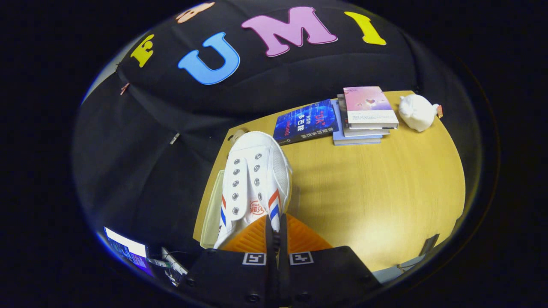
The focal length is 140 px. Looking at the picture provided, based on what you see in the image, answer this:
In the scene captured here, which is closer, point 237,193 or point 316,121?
point 237,193

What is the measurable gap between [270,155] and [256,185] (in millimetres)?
43

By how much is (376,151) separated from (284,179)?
0.387 meters

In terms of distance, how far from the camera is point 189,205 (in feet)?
2.816

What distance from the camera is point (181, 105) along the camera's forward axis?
2.481ft

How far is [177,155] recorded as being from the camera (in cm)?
89.3

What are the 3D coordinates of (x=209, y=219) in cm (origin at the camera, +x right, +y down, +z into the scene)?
(-19.6, 20.0, 33.8)

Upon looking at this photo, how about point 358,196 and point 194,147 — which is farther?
point 194,147

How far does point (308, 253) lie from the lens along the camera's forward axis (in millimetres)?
66

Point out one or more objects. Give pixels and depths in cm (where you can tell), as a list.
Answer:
- pale storage box (212,214): 35.1 cm
- white figurine (417,112)
- yellow wooden table (376,192): 30.6 cm
- blue book (305,121): 51.8 cm

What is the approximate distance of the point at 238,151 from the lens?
0.588ft

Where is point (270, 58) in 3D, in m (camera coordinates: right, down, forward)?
(-0.035, -0.547, 0.499)

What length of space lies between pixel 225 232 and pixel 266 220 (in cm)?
4.7

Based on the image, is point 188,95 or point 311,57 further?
point 188,95

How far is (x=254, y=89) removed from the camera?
0.671m

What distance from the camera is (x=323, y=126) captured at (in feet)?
1.464

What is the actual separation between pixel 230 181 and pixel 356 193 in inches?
13.37

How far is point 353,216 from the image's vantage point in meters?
0.304
